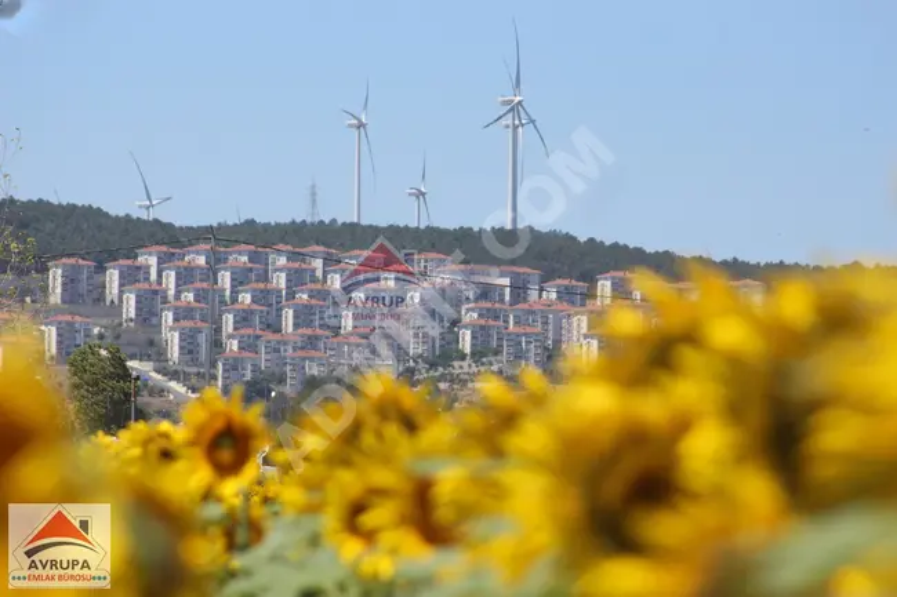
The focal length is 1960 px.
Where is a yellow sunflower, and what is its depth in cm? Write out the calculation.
Location: (224, 440)
Endpoints: (215, 390), (232, 492)
Apparent size = sqrt((232 - 215)**2 + (492 - 390)**2) = 103 px
Real size ~ 22.0 cm
Depth = focal length * real size / apparent size = 1960 * 22.0 / 103 = 418.6 cm
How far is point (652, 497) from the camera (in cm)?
258.7
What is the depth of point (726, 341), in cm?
255.2
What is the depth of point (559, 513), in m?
2.58
